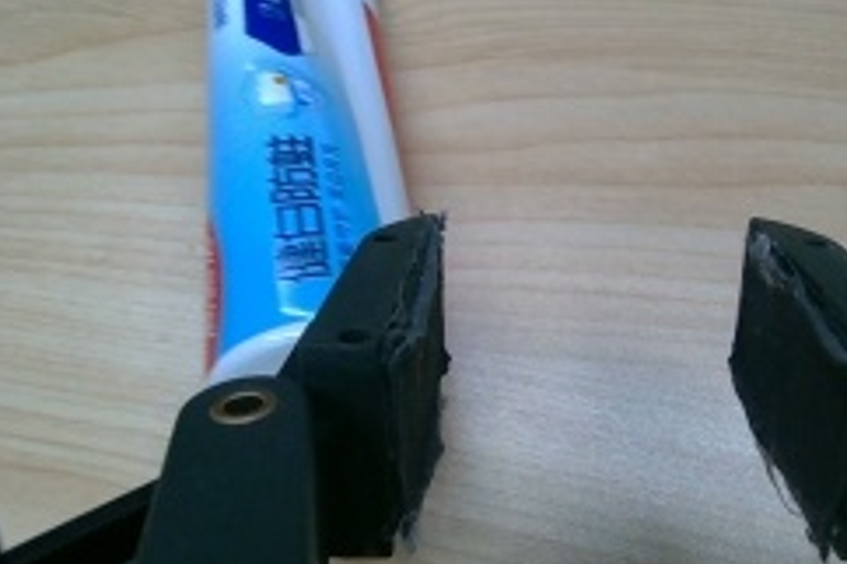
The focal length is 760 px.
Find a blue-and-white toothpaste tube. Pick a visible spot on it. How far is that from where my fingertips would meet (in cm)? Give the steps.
Where the fingertips would meet: pixel (590, 296), depth: about 11.2 cm
Blue-and-white toothpaste tube: pixel (302, 162), depth: about 13.0 cm
Forward = object depth - fingertip depth = 13.0 - 11.2 = 1.8 cm
Right of the fingertips: about -4.8 cm
Down from the fingertips: about -2.2 cm
Straight-line distance = sqrt(forward^2 + right^2 + down^2) = sqrt(1.8^2 + (-4.8)^2 + (-2.2)^2) = 5.6 cm
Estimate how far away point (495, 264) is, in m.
0.163
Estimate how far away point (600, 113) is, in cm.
18.8
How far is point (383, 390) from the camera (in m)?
0.072
